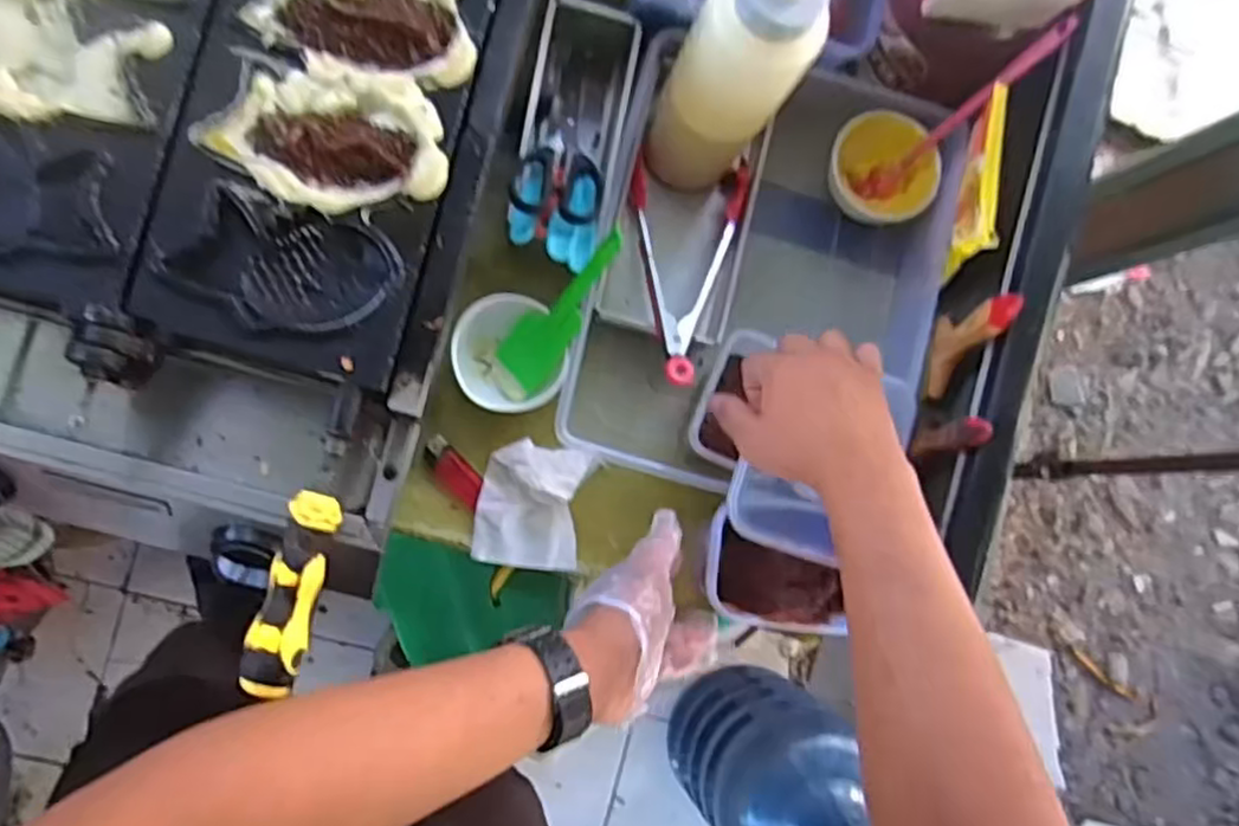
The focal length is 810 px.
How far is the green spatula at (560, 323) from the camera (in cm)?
64.4
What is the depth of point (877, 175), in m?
0.672
